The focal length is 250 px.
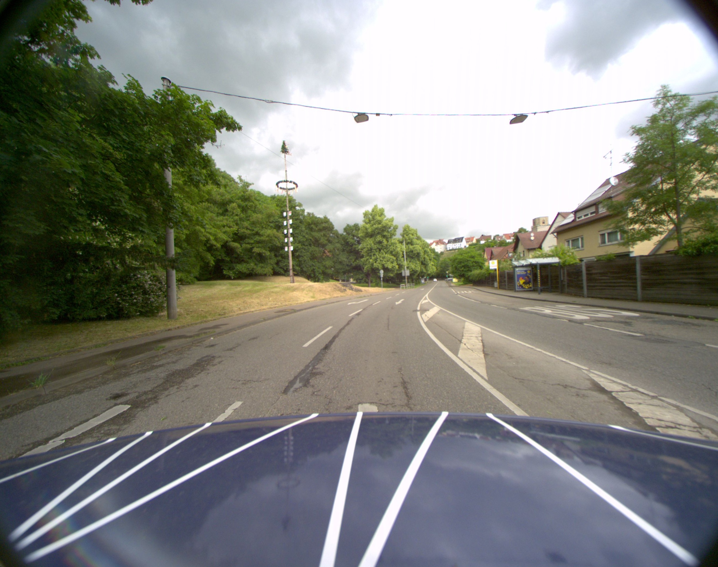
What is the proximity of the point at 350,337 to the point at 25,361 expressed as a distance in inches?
298

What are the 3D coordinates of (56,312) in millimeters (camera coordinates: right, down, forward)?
(-7792, 663, 6473)

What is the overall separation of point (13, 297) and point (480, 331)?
1186 cm

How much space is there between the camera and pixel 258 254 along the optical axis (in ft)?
132

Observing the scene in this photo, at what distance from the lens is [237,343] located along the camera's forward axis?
750 centimetres

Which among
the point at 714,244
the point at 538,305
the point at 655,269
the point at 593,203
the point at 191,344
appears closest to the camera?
the point at 191,344

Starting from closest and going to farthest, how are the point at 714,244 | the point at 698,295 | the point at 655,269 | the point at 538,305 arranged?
the point at 714,244 → the point at 698,295 → the point at 655,269 → the point at 538,305

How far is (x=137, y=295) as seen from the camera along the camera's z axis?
33.2 ft

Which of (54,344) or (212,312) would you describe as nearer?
(54,344)

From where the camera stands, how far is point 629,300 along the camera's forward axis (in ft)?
38.9

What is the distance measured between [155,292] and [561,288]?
2447 cm

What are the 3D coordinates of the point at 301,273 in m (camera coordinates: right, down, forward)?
(-11.67, -2.61, 50.21)

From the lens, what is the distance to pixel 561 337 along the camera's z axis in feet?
23.3

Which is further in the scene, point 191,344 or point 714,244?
point 714,244

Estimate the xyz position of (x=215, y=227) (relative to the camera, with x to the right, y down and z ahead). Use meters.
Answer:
(-14.21, -5.69, 24.65)

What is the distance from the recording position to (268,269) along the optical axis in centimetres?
3823

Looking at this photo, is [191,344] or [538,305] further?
[538,305]

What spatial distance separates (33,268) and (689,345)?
15.6m

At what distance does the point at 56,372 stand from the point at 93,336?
3.51 meters

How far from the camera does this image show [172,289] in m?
10.1

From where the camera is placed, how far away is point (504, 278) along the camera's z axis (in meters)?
27.8

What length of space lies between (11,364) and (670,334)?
16.0 m

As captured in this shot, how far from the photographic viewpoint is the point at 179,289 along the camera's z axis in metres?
12.1
